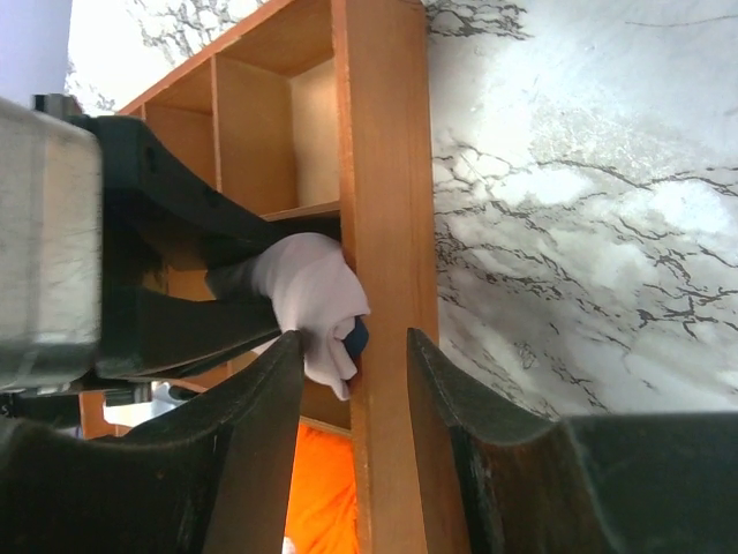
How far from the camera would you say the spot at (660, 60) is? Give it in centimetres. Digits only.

13.5

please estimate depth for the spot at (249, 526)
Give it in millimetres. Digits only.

80

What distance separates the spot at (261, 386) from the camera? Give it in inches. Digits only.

3.8

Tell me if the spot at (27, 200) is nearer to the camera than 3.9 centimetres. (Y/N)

N

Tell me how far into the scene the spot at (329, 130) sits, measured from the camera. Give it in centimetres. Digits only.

22.9

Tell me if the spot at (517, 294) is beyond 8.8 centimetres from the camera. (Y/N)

Y

